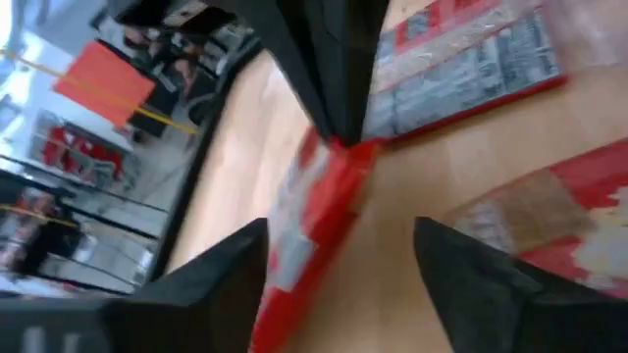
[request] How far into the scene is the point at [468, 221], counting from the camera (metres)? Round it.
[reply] 0.13
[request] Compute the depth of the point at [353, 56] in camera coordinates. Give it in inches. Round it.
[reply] 4
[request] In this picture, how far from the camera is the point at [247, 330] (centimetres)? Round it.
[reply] 8
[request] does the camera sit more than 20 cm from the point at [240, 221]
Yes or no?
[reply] Yes
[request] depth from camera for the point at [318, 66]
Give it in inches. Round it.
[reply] 4
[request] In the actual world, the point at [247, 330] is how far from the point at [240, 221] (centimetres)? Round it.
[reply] 23
